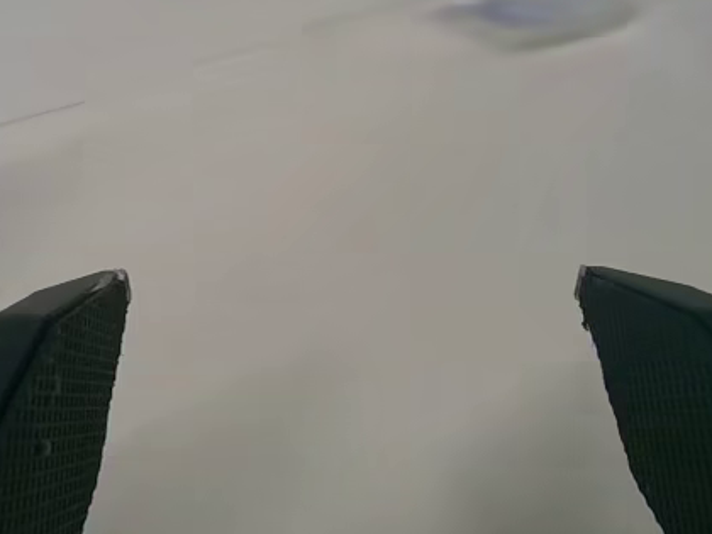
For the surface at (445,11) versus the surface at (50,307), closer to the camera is the surface at (50,307).
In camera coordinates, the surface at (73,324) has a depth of 3 inches.
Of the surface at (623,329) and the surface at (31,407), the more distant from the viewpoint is the surface at (623,329).
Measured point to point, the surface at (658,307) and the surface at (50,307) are 3 inches apart.
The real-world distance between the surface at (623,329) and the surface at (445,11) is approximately 11 inches.
